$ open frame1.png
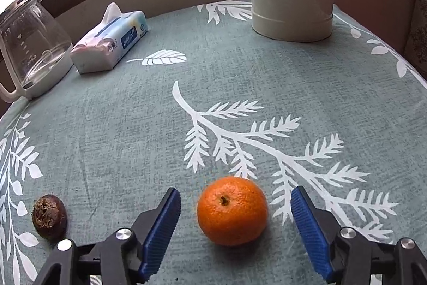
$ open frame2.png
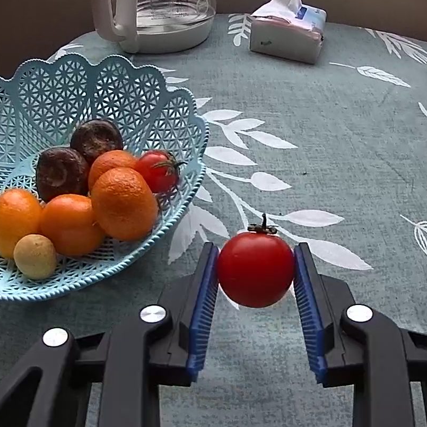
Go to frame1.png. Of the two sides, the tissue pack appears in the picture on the left.
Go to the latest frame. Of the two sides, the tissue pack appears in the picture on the right.
